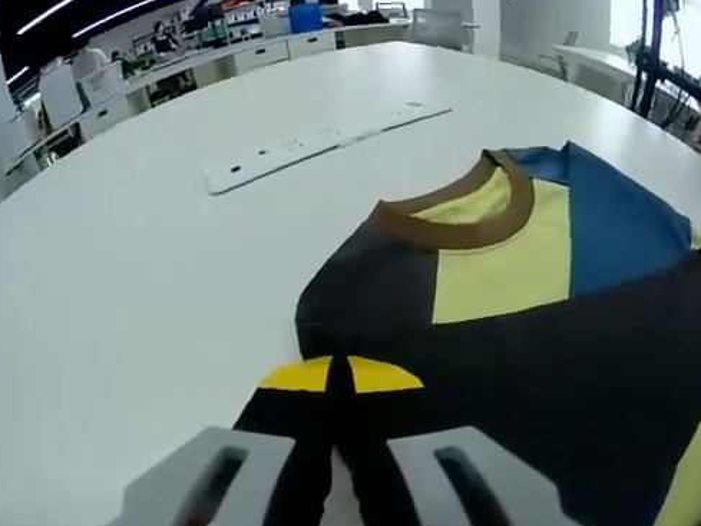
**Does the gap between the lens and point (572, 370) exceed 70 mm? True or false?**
True.

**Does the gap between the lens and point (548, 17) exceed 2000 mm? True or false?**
True.

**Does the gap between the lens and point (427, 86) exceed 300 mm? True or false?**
True.

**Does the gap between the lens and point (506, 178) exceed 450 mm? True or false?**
False.

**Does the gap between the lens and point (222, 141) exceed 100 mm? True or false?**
True.

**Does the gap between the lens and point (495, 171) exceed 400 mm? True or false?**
False.

